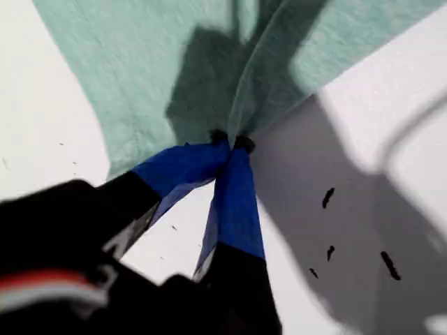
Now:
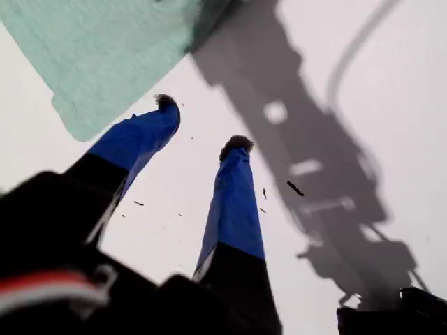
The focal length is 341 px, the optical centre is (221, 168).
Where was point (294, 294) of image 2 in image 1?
out of view
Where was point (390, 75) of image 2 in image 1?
out of view
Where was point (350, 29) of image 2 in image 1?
out of view
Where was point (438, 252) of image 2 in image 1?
out of view
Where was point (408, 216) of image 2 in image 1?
out of view
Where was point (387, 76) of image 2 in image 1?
out of view
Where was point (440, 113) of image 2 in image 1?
out of view
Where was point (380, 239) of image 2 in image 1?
out of view
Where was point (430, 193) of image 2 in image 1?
out of view
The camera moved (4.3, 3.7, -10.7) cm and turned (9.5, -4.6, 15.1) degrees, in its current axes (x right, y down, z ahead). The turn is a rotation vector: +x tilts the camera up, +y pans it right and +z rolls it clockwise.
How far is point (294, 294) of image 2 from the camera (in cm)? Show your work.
Match in image 1: out of view, so can't triangulate
Depth by eye ≈ 29.5 cm
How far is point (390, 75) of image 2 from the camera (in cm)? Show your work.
Match in image 1: out of view, so can't triangulate
Depth by eye ≈ 17.3 cm
